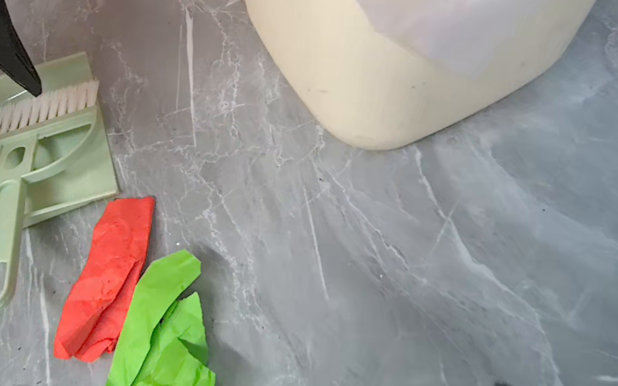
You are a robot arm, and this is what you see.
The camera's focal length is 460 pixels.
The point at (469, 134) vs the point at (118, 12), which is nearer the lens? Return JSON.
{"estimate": "point at (469, 134)"}

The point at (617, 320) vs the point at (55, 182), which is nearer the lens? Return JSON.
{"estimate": "point at (617, 320)"}

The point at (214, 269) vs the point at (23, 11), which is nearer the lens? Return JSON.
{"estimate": "point at (214, 269)"}

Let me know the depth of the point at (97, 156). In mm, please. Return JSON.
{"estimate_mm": 292}

